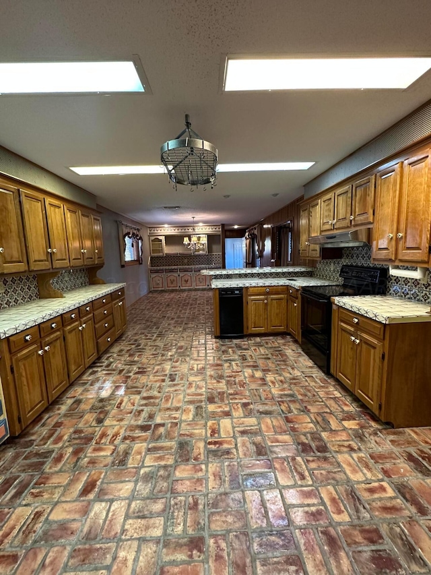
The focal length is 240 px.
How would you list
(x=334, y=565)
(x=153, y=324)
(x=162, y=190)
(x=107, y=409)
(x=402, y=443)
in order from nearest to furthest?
(x=334, y=565) → (x=402, y=443) → (x=107, y=409) → (x=162, y=190) → (x=153, y=324)

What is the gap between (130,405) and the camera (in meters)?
2.34

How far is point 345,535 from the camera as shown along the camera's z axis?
47.5 inches

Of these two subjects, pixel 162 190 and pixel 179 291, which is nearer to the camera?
pixel 162 190

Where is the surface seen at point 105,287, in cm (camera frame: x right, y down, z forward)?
(-188, 0, 409)

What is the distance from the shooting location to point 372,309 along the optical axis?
2020 millimetres

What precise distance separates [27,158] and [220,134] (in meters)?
2.20

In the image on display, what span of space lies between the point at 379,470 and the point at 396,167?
2342 millimetres

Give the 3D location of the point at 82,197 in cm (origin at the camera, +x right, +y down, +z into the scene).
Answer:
(-221, -149, 397)

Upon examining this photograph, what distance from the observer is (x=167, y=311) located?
6.18m

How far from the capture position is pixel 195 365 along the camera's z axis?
125 inches

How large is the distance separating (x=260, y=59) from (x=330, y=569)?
8.67 feet

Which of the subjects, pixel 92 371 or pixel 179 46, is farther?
pixel 92 371

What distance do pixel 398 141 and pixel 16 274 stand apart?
151 inches

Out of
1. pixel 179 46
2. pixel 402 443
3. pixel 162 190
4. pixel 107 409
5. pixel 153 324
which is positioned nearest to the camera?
pixel 179 46

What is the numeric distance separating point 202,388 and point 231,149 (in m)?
2.65

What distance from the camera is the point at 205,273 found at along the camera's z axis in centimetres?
454

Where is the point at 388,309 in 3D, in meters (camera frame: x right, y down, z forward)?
(1.45, 0.18, 2.00)

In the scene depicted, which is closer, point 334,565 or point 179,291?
point 334,565

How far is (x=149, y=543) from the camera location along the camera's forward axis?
47.1 inches

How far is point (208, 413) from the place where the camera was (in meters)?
2.19

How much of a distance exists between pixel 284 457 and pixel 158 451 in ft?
2.99

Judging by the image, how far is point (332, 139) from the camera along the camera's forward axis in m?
2.49
